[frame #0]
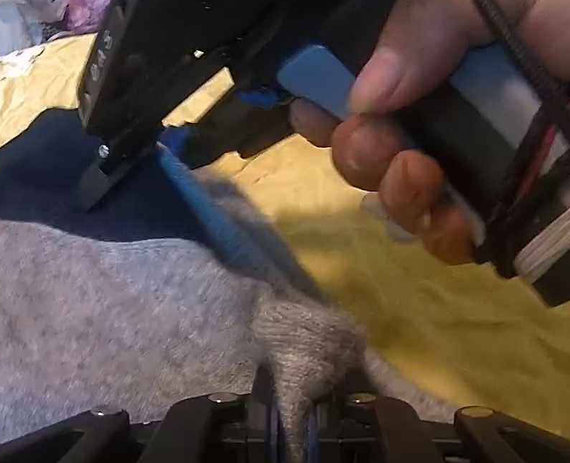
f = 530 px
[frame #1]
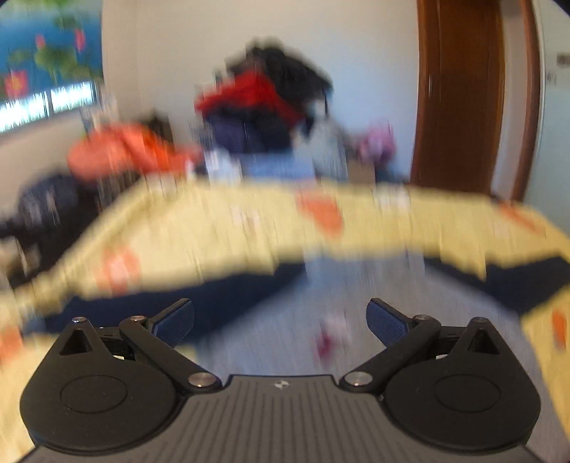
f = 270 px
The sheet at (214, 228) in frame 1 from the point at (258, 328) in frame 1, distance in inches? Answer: 9.7
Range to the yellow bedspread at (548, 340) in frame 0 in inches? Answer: 7.8
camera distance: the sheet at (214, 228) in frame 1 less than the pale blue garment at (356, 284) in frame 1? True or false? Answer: False.
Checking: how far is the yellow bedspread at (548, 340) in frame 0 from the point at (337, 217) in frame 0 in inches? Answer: 4.8
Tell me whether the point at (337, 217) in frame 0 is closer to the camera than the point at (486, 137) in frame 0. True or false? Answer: False.
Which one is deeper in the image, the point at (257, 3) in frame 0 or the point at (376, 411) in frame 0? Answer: point at (257, 3) in frame 0
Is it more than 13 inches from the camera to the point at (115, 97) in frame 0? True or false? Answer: False.
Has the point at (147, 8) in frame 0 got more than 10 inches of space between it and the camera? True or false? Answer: False.
